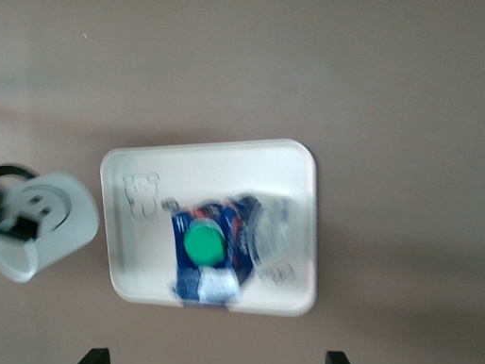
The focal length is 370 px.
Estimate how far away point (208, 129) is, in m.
0.48
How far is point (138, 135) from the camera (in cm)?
51.7
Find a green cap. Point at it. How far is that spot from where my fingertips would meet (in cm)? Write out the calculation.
Where the fingertips would meet: pixel (221, 360), depth ≈ 16.4 cm
Green cap: pixel (204, 239), depth ≈ 29.1 cm
Forward = object depth − fingertip depth = 29.1 − 16.4 = 12.7 cm
Right of the fingertips ≈ -2.2 cm
Down from the fingertips ≈ -5.0 cm
Straight-line distance = √(forward² + right² + down²) = √(12.7² + (-2.2)² + (-5.0)²) = 13.8 cm
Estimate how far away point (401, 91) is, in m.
0.41
